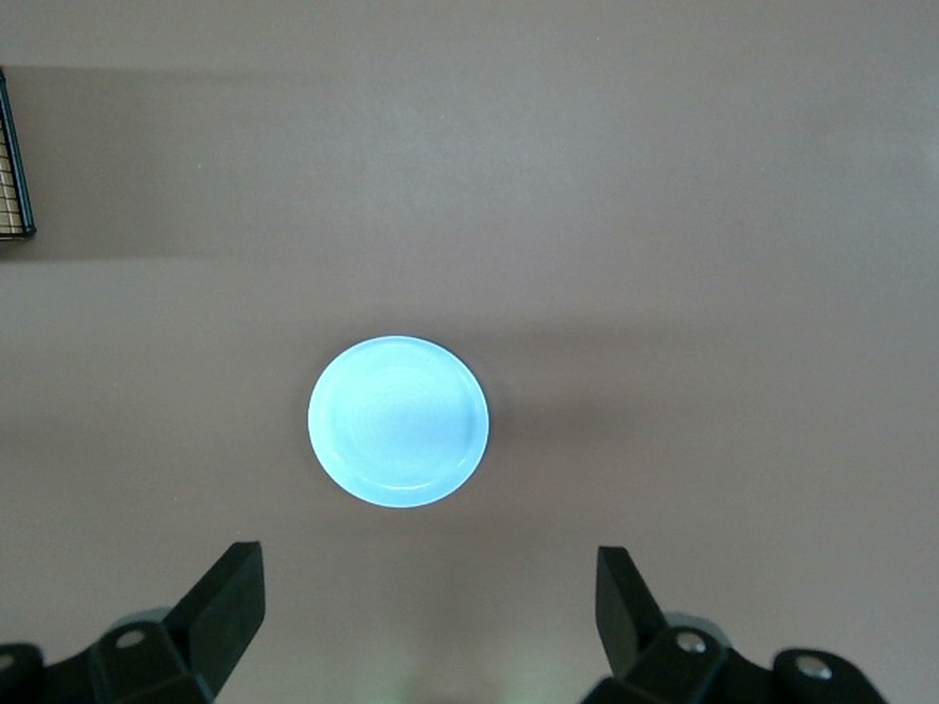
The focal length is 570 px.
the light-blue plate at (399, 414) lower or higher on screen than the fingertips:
Higher.
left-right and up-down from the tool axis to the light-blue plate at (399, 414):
62 millimetres to the left, then 54 millimetres down.
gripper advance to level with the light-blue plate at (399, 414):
432 millimetres.
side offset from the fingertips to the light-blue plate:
62 millimetres to the left.
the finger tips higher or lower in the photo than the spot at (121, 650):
Higher.
